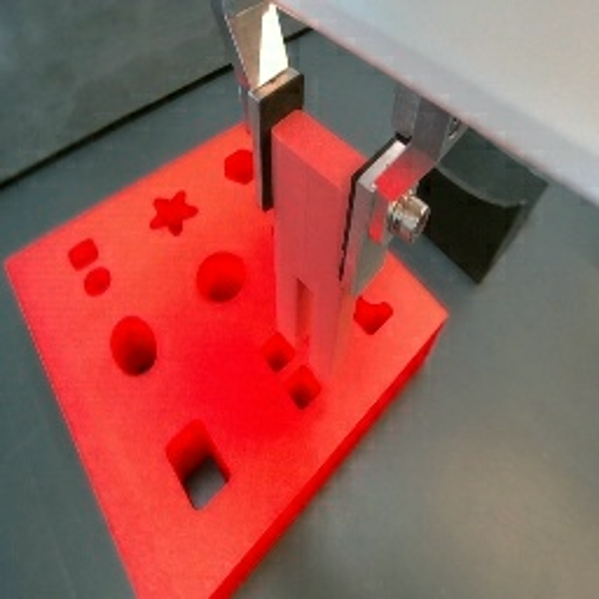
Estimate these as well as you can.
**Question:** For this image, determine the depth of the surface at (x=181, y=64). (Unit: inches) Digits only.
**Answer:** 17.5

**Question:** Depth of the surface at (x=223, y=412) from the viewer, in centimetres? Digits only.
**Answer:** 22.0

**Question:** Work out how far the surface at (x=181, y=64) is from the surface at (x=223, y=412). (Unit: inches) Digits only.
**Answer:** 14.3

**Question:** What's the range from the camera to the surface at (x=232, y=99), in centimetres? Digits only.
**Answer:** 45.3

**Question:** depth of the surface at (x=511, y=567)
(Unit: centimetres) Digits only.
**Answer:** 23.4

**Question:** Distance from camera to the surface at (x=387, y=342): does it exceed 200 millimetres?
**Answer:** Yep.

